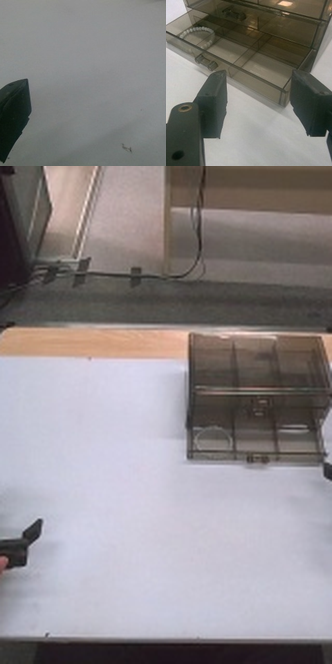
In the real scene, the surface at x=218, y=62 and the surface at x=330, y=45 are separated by 17 cm, point to point.
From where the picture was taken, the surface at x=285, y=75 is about 20 cm away.
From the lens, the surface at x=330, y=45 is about 23 cm away.
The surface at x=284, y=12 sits 16 cm from the camera.
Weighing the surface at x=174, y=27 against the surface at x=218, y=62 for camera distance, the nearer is the surface at x=218, y=62.
